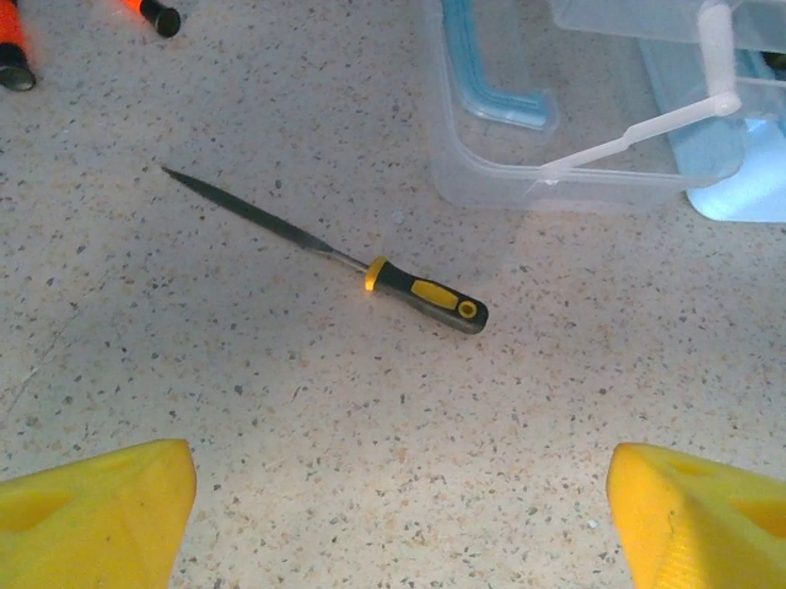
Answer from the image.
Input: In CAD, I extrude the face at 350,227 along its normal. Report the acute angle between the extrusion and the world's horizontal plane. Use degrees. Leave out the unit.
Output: 90
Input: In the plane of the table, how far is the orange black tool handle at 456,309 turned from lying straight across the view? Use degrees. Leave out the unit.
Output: 25
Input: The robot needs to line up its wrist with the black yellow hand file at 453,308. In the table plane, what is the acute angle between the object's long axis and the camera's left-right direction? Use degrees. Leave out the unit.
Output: 25
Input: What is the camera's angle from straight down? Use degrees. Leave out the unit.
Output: 23
